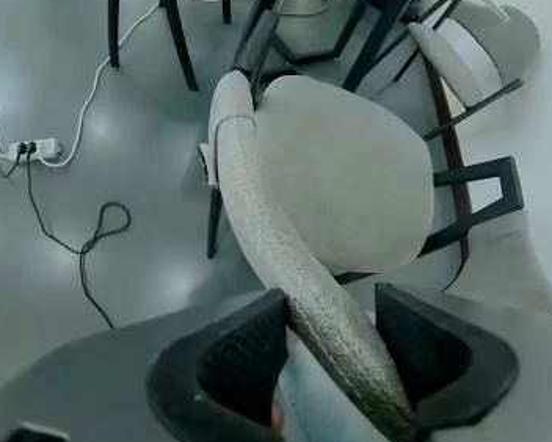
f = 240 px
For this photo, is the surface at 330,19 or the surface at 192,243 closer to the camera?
surface at 192,243
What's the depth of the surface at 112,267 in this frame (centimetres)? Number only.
66.8
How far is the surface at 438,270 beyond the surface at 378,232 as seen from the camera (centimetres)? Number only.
54.7
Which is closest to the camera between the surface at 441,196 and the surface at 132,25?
surface at 132,25
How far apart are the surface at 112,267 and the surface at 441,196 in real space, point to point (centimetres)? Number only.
142.1
